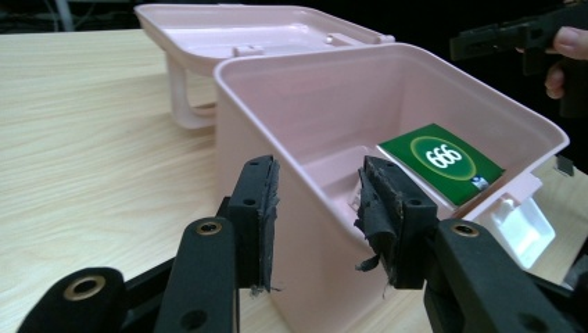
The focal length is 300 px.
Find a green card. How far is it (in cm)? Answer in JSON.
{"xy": [452, 165], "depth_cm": 23.8}
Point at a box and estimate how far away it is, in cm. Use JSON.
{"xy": [315, 103], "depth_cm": 26.9}
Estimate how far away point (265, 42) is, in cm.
33.1
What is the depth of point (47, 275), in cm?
19.6
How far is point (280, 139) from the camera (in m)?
0.274
